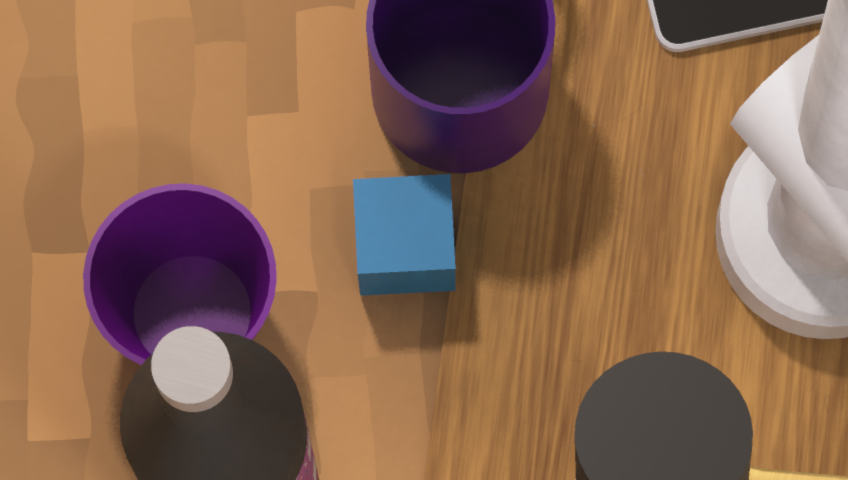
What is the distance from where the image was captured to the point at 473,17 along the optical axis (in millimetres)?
1621

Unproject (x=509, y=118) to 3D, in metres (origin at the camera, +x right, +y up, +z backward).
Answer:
(0.039, 0.055, -1.537)

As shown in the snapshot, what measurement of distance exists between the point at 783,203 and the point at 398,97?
0.179 m

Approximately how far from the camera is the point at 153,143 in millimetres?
1614

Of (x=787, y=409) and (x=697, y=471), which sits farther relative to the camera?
(x=787, y=409)

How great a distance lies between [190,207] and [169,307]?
0.219ft

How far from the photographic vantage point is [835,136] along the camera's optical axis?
133.8 cm

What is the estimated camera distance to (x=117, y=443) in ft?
5.182

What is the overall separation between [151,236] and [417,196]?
125mm

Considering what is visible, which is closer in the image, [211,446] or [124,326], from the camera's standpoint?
[211,446]

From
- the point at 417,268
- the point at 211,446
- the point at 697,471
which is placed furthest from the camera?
the point at 417,268

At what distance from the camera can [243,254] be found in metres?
1.564

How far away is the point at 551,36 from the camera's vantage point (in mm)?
1516

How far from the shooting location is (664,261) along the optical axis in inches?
62.82

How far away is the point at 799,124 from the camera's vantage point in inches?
55.15

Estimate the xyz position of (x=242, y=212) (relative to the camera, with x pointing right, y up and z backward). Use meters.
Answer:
(-0.082, 0.012, -1.525)

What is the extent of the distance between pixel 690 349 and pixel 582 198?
8.9 centimetres
